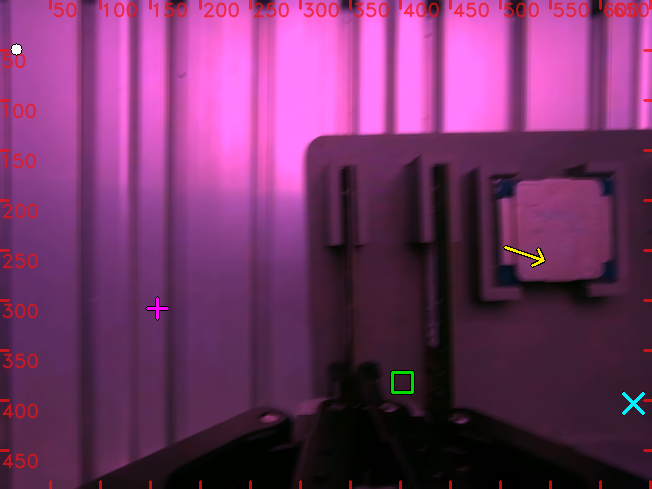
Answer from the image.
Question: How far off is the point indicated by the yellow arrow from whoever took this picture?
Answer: ~16.8 centimetres

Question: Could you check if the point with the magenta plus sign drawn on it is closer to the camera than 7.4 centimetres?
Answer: no

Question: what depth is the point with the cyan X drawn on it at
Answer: ~18.3 centimetres

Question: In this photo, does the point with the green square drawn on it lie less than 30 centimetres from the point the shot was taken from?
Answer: yes

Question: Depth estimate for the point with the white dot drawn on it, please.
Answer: ~18.2 centimetres

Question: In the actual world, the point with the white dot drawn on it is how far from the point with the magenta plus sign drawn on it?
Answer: ~13.5 centimetres

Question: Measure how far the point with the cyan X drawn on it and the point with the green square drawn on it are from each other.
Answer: ~10.8 centimetres

